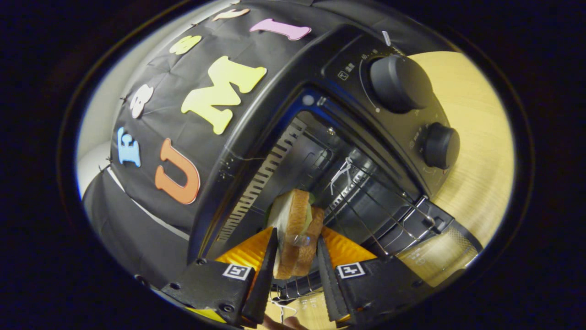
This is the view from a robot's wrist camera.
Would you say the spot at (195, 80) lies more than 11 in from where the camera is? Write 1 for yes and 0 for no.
1
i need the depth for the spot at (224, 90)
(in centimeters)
44.4
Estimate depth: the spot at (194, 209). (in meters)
0.564
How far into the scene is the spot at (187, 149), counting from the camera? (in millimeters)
494
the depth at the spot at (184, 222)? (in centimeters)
58.0
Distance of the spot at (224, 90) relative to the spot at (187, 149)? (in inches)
12.2
